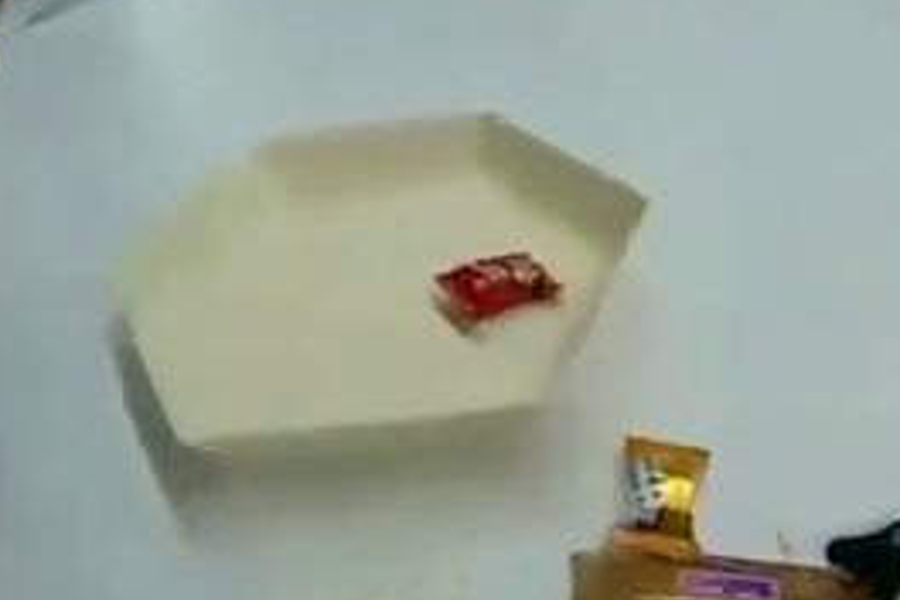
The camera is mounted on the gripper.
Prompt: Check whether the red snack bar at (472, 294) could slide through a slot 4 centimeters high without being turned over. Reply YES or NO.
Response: YES

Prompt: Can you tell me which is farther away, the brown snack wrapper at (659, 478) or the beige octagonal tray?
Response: the beige octagonal tray

